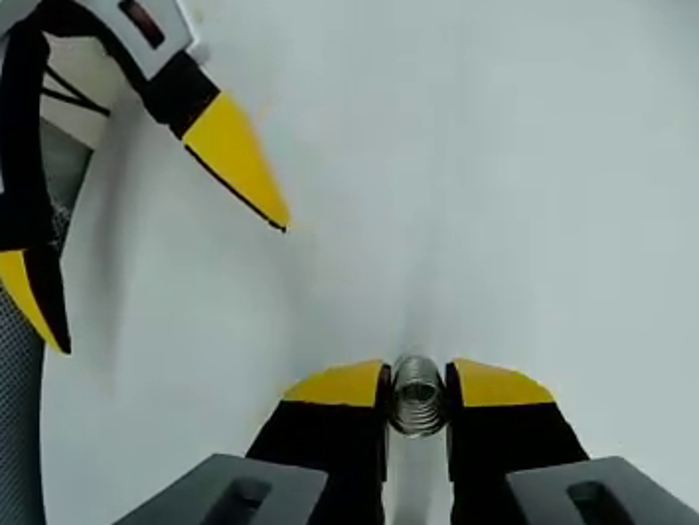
the small metal spring at 417,397 depth	11.5 cm
the spot at pixel 285,174 distance from lens	21.2 cm
farther from viewpoint the spot at pixel 397,478 vs the spot at pixel 664,91	the spot at pixel 664,91
the spot at pixel 534,354 z distance from camera	18.1 cm
